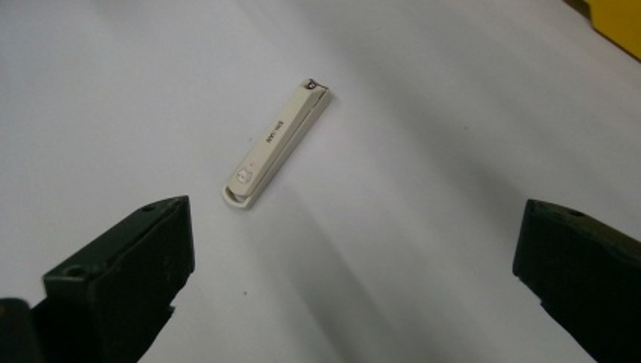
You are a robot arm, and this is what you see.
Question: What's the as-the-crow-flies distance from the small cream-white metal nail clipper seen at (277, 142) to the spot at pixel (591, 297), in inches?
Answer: 4.7 in

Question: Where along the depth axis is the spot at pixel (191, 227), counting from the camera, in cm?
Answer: 8.8 cm

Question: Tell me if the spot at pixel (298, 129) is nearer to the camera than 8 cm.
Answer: No

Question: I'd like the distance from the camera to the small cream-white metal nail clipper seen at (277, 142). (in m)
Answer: 0.151 m

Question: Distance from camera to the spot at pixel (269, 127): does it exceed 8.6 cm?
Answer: Yes

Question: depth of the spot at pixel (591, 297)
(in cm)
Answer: 6.8 cm

